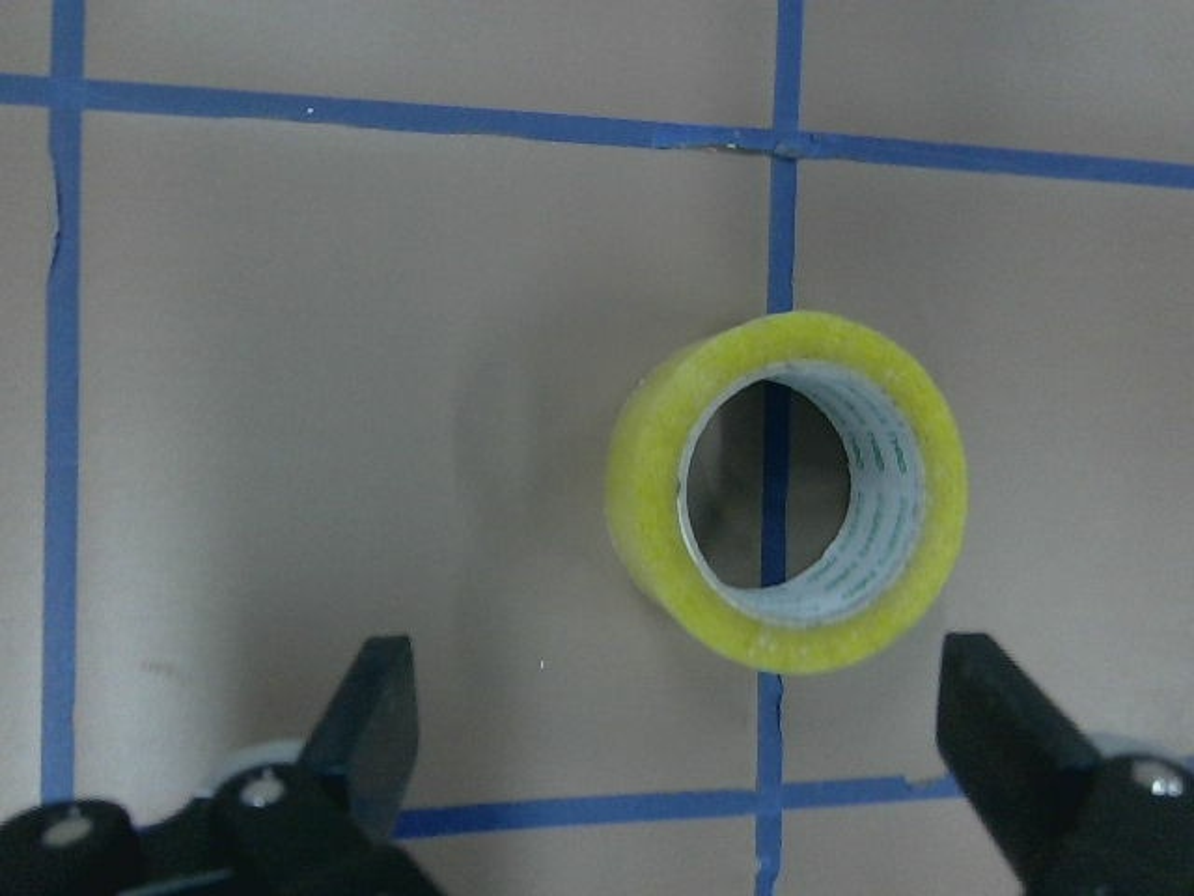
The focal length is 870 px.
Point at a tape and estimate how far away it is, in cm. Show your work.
Pixel: (844, 607)
Opposite edges: (722, 335), (858, 660)
Size in pixels = √((858 - 722)² + (660 - 335)²) = 352 px
Physical size ≈ 11.0 cm
Depth = focal length · physical size / size in pixels = 870 · 11.0 / 352 = 27.2 cm
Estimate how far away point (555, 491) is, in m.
0.305
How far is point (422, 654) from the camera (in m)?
0.298
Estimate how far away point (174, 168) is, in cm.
28.2
